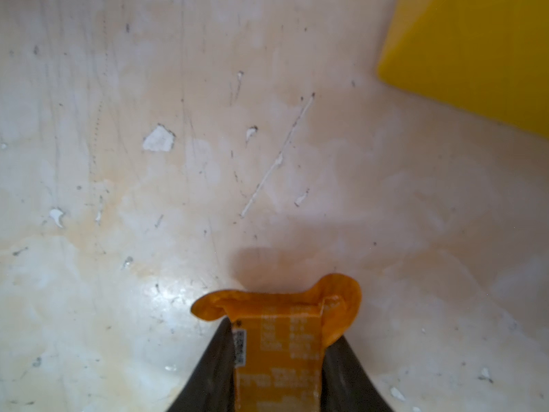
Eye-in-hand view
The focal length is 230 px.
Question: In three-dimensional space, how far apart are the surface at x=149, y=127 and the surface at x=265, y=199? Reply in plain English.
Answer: About 2.3 inches apart.

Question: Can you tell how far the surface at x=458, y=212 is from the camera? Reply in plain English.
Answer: Roughly 3.9 inches.

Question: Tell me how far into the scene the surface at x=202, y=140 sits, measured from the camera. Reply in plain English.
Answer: Depth: 3.9 inches.

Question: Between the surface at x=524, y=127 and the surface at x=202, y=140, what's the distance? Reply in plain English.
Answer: 5.3 inches or so.

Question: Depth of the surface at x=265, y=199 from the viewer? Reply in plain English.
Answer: Somewhere near 3.9 inches.

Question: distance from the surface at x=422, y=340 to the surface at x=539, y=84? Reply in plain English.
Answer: approx 3.9 inches

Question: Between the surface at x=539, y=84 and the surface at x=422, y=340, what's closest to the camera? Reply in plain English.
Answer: It's the surface at x=539, y=84.

